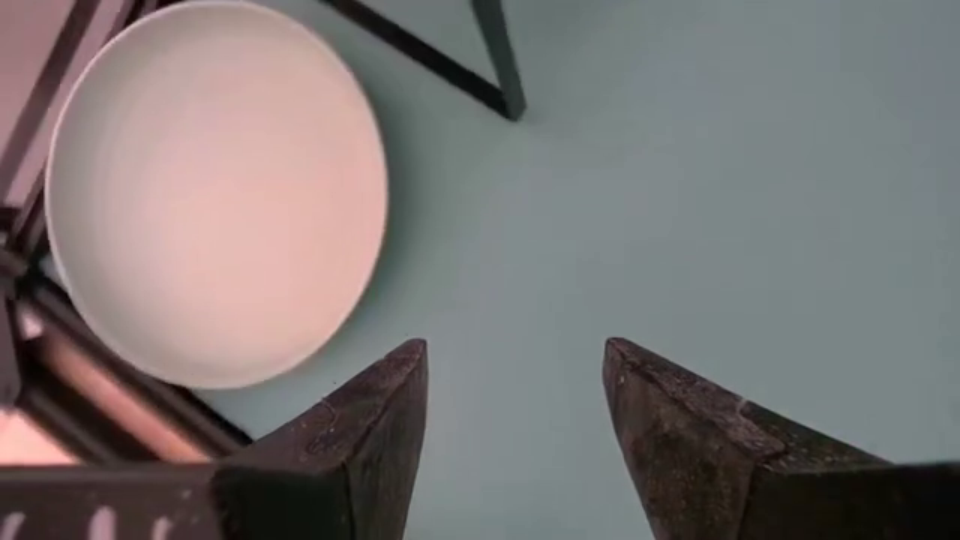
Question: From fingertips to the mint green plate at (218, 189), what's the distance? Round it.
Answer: Around 24 centimetres to the mint green plate at (218, 189).

